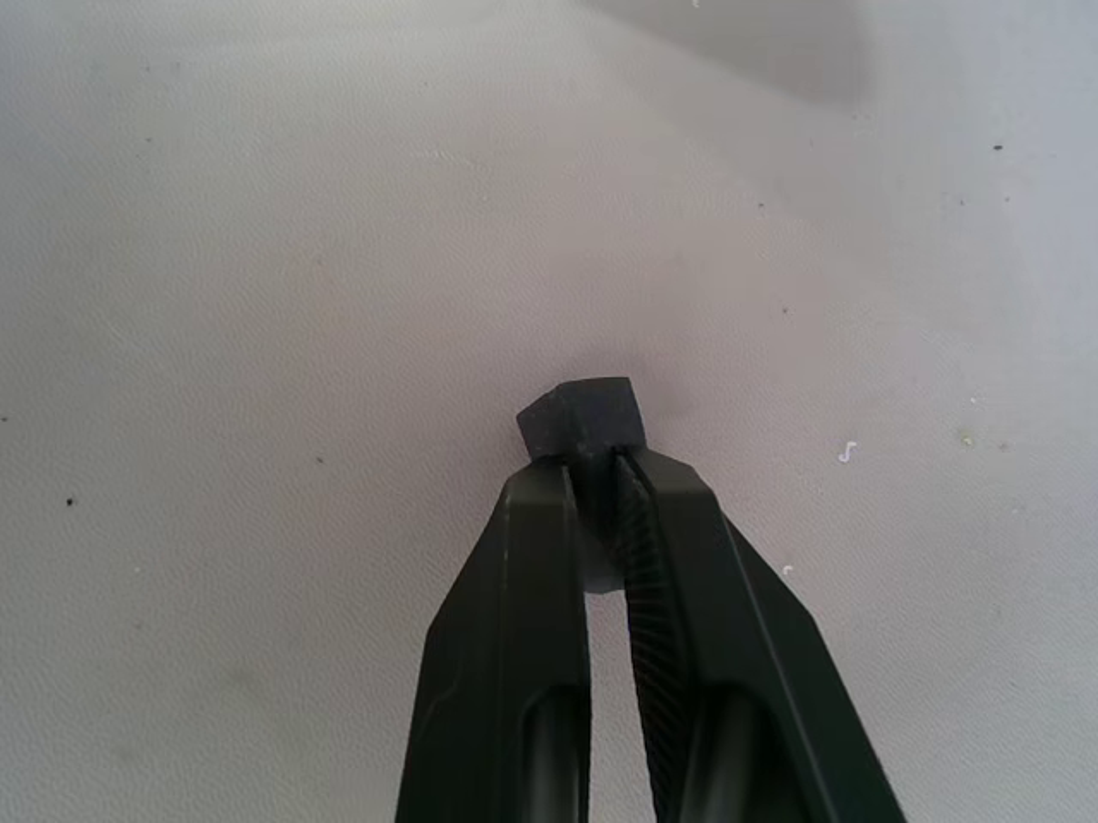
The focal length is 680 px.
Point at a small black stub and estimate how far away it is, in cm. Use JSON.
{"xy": [580, 419], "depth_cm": 9.4}
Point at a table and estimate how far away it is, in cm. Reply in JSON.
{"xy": [258, 258], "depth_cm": 10.8}
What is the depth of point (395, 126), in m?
0.12
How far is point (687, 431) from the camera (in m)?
0.12
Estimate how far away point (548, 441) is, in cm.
9.9
